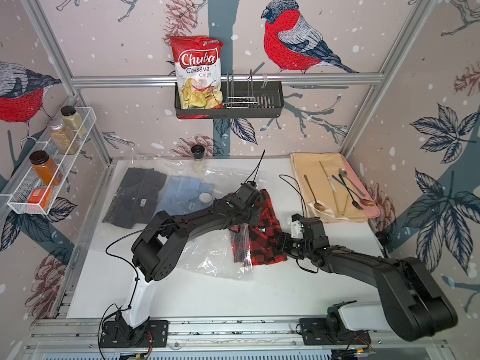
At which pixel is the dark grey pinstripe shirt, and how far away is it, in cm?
(135, 200), 103.2 cm
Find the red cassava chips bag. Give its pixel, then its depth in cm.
(197, 59), 83.0 cm
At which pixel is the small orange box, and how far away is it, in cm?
(36, 196), 68.1 cm
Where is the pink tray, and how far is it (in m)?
(371, 209), 1.024 m
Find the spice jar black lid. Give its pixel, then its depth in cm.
(72, 119), 82.1 cm
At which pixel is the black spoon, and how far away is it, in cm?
(357, 205), 104.2 cm
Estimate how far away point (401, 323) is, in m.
0.43
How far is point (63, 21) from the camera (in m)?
0.81
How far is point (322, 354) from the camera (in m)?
0.71
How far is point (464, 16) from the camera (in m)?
0.66
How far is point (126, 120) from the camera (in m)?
1.13
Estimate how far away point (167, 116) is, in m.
1.13
